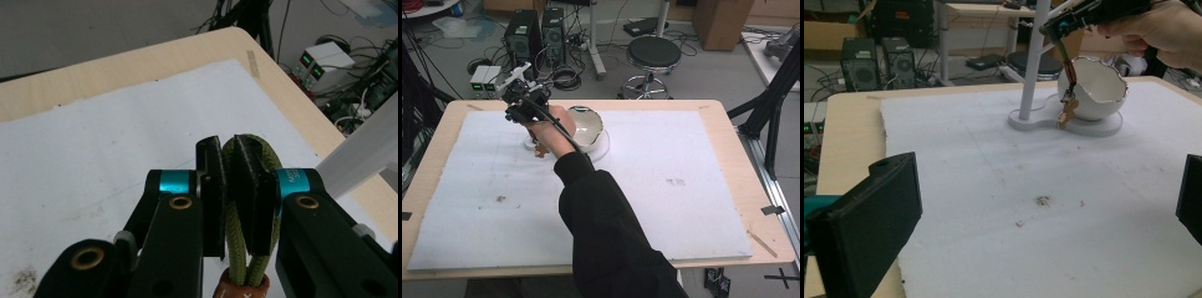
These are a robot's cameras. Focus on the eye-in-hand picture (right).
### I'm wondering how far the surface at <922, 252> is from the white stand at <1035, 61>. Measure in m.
0.333

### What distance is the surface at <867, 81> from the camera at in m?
1.548

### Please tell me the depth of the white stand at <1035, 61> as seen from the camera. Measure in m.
0.450

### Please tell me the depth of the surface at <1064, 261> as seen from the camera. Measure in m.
0.292

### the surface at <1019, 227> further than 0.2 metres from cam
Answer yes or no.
yes

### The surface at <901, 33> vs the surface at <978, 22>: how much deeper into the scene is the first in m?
0.683

